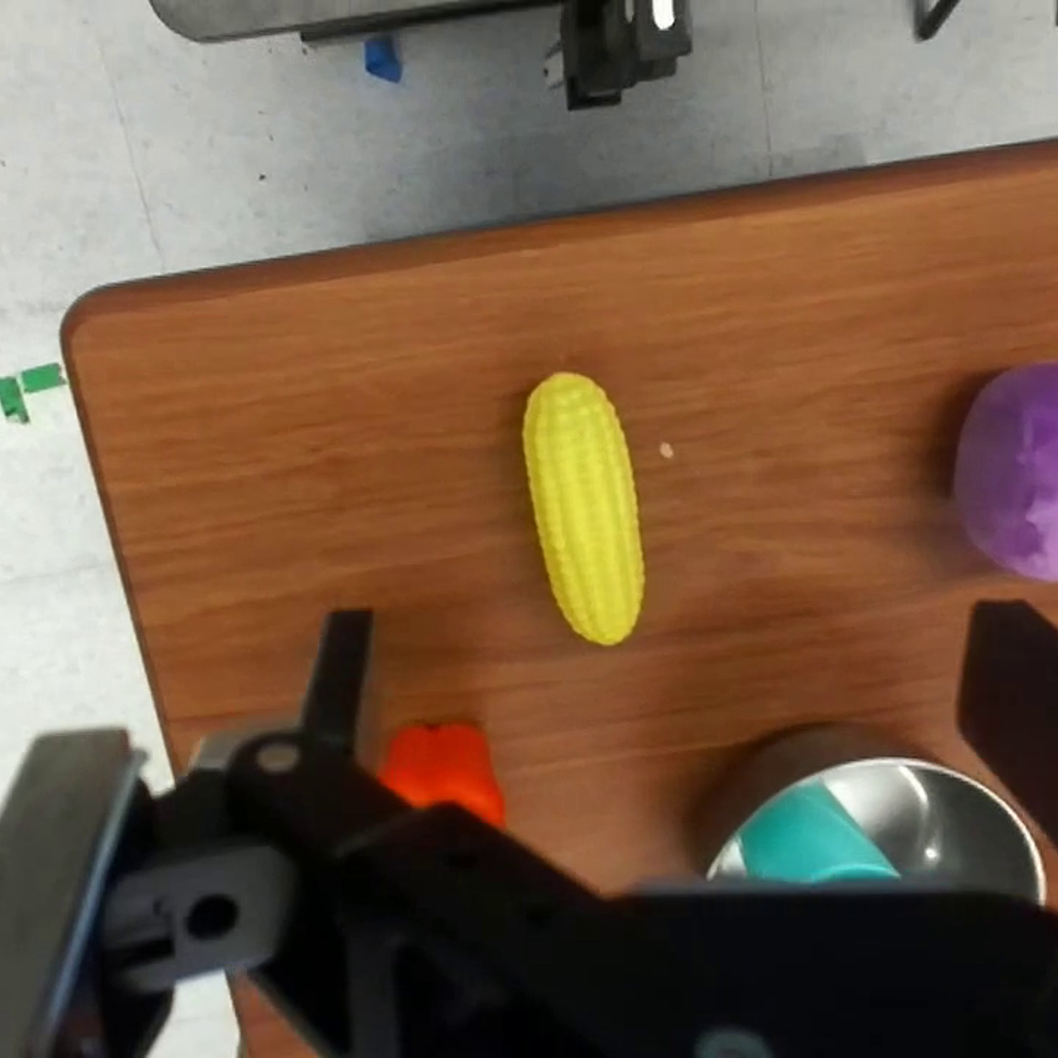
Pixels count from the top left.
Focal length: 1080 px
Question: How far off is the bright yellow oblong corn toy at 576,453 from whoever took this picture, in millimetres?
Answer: 340

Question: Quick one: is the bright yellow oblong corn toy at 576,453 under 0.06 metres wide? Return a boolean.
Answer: True

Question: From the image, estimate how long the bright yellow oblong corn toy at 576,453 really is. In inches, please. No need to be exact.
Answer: 4

